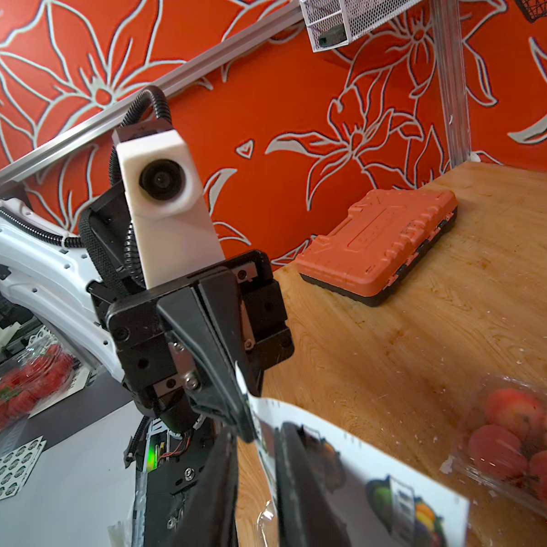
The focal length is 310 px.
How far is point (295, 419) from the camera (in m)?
0.093
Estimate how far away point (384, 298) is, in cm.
50.5
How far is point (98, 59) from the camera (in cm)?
54.8
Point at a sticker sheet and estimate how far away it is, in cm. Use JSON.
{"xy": [10, 470], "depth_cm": 58.5}
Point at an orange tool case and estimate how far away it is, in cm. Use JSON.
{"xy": [356, 260], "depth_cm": 53.0}
